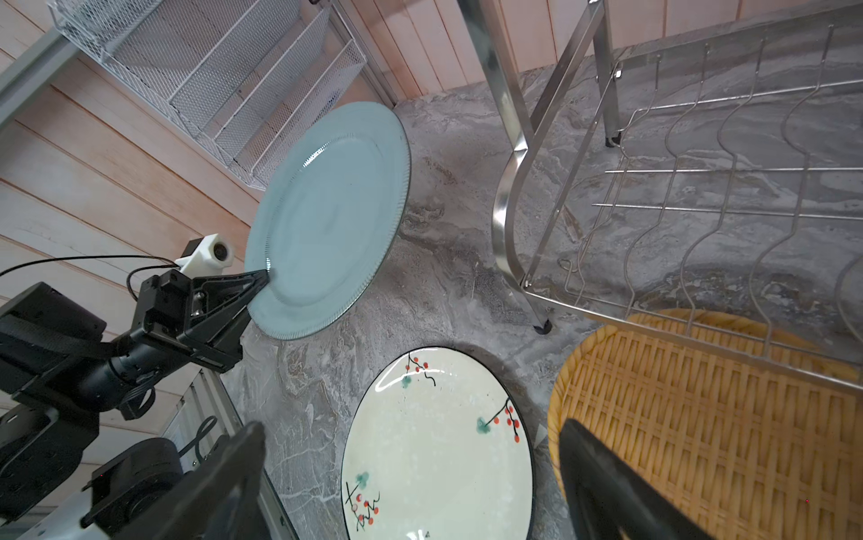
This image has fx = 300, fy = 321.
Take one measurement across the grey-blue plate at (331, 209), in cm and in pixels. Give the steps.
Actual size ≈ 21.0 cm
Opposite edges: (274, 337), (378, 104)
Size in the image = √((378 - 274)² + (337 - 104)²) = 255 px
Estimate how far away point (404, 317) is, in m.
0.40
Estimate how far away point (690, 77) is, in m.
0.34
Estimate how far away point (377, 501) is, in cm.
29.2
